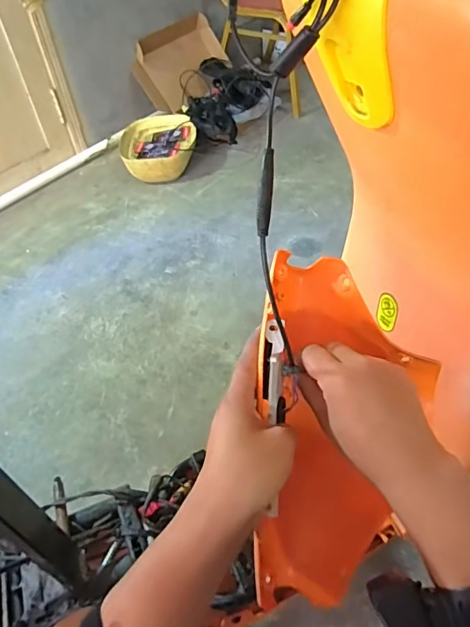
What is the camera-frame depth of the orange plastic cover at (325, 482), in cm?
41.9
